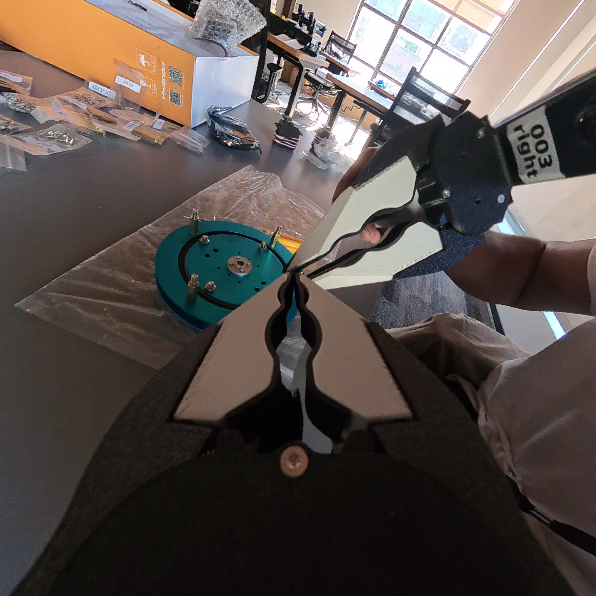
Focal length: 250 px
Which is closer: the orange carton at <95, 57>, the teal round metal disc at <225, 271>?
The teal round metal disc.
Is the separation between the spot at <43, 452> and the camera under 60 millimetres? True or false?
False.
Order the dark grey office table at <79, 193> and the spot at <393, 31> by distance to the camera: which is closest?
The dark grey office table at <79, 193>.
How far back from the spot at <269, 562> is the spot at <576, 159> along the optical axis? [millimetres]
84 millimetres.
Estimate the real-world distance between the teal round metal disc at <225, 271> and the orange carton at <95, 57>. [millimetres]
393 millimetres.
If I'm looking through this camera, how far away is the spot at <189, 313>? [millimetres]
163 millimetres.
